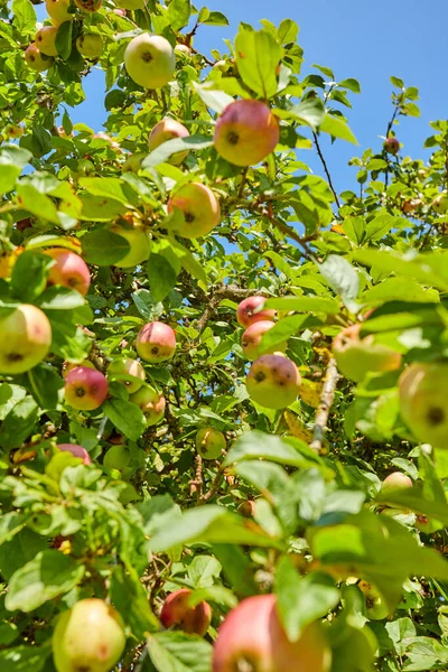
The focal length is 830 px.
Would you say the cluster of apples located at column 270, row 365 or the red apple located at column 267, row 642 is farther from the camera? -> cluster of apples
Judging by the image, how wide do you think the thin twig located at column 325, row 406 is in meters? Leave out the unit. -> 0.010
Depth of the leaf located at column 43, row 580 from the viewer in meters? Leave out the unit. -> 0.631
In this picture, how far from the camera is the thin twig located at column 325, row 406 in meters? Leave out the unit. -> 0.743
What would a ruler say the apple located at column 362, row 354 is, lengthwise in meters? Leave out the unit. -> 0.059
Tell me the distance from the viewpoint to the apple located at column 362, row 354. Report lengths in meters. Leave out the unit. -> 0.699
